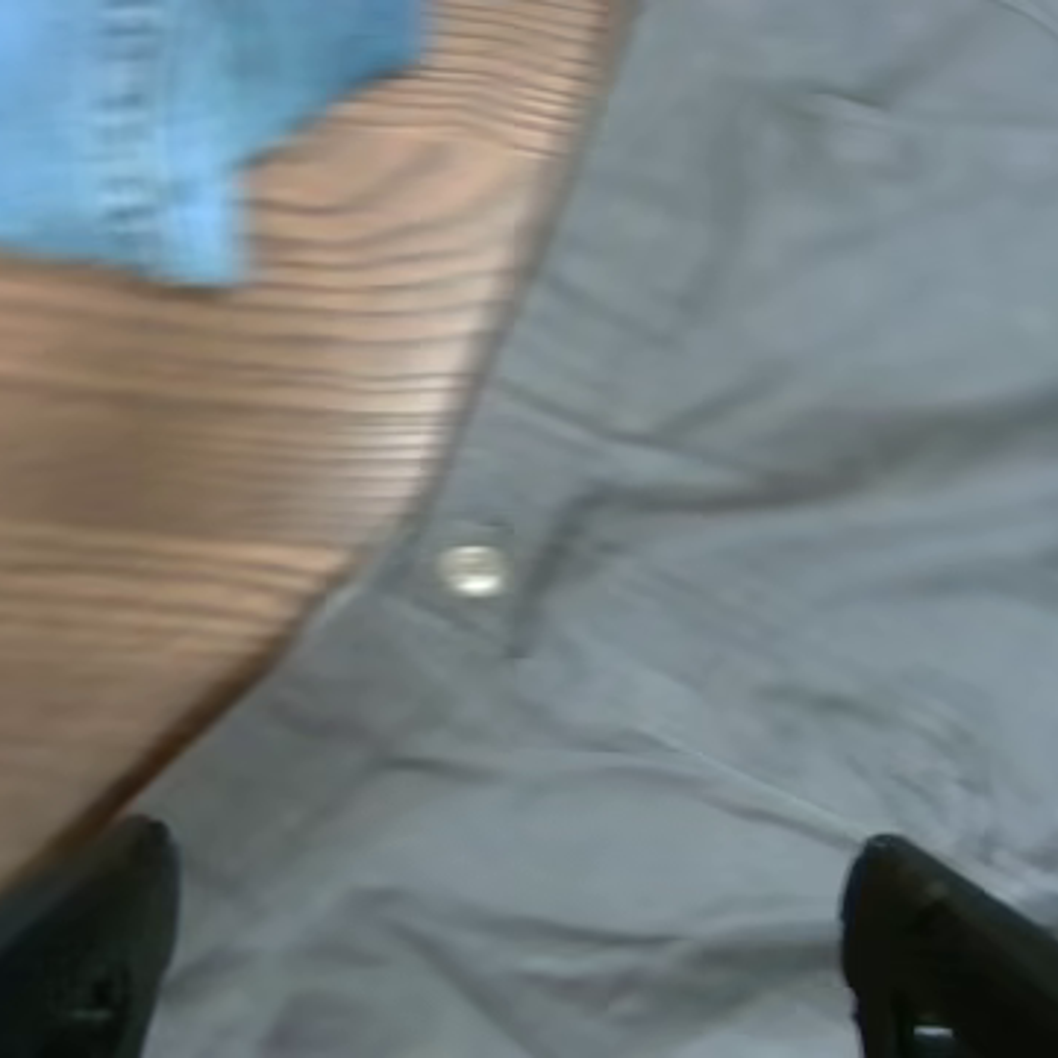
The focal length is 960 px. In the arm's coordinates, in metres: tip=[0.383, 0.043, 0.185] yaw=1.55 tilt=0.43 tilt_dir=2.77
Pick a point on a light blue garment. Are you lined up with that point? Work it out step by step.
Light blue garment: pixel (33, 127)
Spot straight below the gripper: (415, 605)
Error right in the picture ≈ -0.094 m
Error up in the picture ≈ 0.121 m
Picture right, in the arm's axes = (cos(yaw), sin(yaw)) = (cos(1.55), sin(1.55)) = (0.021, 1.000)
Picture up, in the arm's axes = (-sin(yaw), cos(yaw)) = (-1.000, 0.021)
Move = error right × picture right + error up × picture up = -0.094 × (0.021, 1.000) + 0.121 × (-1.000, 0.021) = (-0.123, -0.091) m
Goal = tip + move = (0.383, 0.043) + (-0.123, -0.091) = (0.260, -0.048) m
Distance to move = √((-0.123)² + (-0.091)²) = 0.153 m
Lined up (within 0.02 m)? 0.153 ≥ 0.02, so no
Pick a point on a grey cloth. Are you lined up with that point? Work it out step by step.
Grey cloth: pixel (947, 474)
Spot straight below the gripper: (415, 605)
Error right in the picture ≈ 0.173 m
Error up in the picture ≈ 0.041 m
Picture right, in the arm's axes = (cos(yaw), sin(yaw)) = (cos(1.55), sin(1.55)) = (0.021, 1.000)
Picture up, in the arm's axes = (-sin(yaw), cos(yaw)) = (-1.000, 0.021)
Move = error right × picture right + error up × picture up = 0.173 × (0.021, 1.000) + 0.041 × (-1.000, 0.021) = (-0.037, 0.174) m
Goal = tip + move = (0.383, 0.043) + (-0.037, 0.174) = (0.346, 0.217) m
Distance to move = √((-0.037)² + 0.174²) = 0.178 m
Lined up (within 0.02 m)? 0.178 ≥ 0.02, so no
